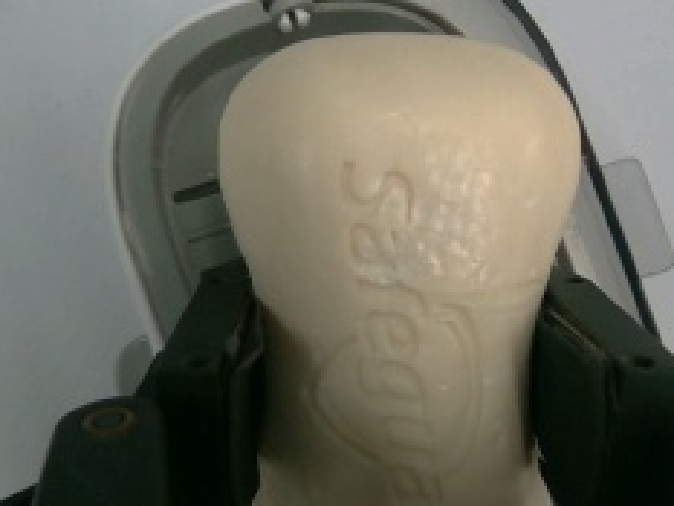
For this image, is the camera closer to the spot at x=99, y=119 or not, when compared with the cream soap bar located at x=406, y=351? no
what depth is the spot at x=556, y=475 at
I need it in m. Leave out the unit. 0.081
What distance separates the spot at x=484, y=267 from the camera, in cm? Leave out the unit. 8.0
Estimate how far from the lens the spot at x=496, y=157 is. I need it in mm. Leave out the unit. 79
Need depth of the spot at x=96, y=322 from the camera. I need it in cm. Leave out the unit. 16.1
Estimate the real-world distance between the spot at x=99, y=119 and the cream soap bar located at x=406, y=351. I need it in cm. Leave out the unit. 12.0
